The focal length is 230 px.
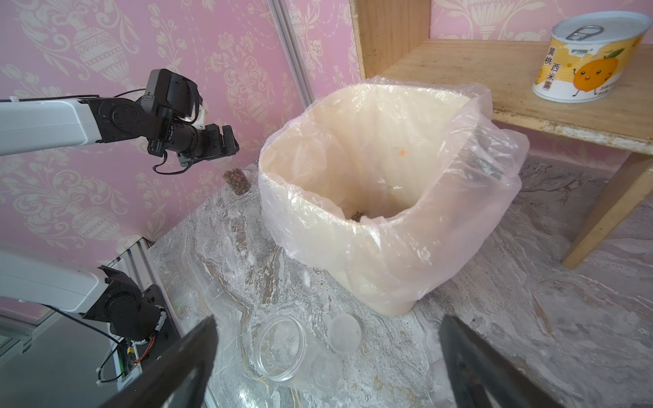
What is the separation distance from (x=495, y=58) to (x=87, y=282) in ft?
2.440

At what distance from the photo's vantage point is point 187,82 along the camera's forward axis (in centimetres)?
40.8

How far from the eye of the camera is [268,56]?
0.779 m

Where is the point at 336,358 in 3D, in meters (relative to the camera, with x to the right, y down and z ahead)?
(0.015, 0.233, 0.361)

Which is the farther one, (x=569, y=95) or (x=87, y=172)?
(x=87, y=172)

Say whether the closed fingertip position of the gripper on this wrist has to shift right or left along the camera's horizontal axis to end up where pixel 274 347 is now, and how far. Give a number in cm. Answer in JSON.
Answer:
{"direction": "left", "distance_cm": 9.2}

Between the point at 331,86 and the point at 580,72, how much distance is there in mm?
671

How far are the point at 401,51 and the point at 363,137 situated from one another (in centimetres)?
23.0

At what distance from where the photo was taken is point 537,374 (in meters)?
0.291

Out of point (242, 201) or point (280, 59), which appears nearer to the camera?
point (242, 201)

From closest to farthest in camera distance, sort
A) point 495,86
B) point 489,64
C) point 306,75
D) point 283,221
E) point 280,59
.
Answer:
point 283,221 → point 495,86 → point 489,64 → point 280,59 → point 306,75

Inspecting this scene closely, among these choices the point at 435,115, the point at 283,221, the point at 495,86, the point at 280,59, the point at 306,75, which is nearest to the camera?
the point at 283,221

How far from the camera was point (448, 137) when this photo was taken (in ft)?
0.721

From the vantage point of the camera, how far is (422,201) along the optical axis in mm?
177

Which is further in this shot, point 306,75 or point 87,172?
point 306,75

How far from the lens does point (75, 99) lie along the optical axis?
30.9 cm

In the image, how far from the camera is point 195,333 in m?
0.081

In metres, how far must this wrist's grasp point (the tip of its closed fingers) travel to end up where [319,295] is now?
0.359

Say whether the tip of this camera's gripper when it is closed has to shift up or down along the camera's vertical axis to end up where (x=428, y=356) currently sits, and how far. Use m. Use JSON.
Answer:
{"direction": "down", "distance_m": 0.161}

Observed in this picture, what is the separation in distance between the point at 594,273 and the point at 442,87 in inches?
13.88

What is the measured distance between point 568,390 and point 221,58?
3.116ft

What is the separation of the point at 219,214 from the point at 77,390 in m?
0.414

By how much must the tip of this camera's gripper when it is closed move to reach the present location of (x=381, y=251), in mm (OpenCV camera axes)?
(39, -16, 73)

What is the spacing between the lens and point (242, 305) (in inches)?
18.23

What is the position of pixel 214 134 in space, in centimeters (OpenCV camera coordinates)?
(-24.9, -13.6, 50.8)

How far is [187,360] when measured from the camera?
2.98 inches

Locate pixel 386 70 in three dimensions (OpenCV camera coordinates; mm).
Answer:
(119, -241, 457)
